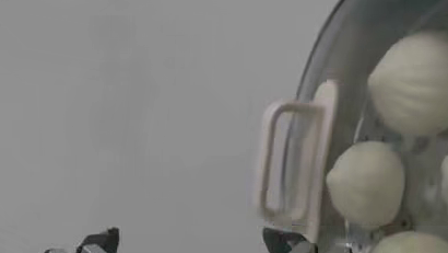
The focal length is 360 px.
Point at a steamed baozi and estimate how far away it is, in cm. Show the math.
Pixel: (425, 76)
Edge pixels: (423, 32), (423, 135)
Size in pixels = 135 - 32 = 103 px
True size ≈ 7.5 cm
Depth = focal length × true size / size in pixels = 360 × 7.5 / 103 = 26.2 cm
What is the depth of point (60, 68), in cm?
55.9
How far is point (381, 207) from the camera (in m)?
0.30
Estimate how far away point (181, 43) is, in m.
0.56
